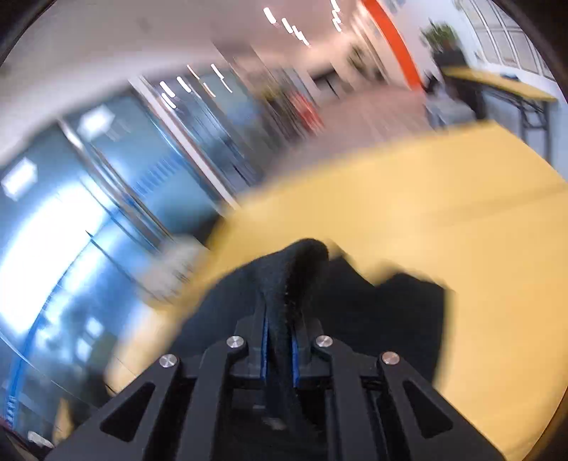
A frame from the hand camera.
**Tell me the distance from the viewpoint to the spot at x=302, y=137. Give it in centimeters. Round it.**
391

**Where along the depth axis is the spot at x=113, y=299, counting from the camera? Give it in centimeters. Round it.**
135

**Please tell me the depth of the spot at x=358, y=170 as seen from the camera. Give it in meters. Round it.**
0.58

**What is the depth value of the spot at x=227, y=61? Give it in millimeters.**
2958

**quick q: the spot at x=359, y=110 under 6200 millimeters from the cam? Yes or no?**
Yes

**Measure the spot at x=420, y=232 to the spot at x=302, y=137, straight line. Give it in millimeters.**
4125

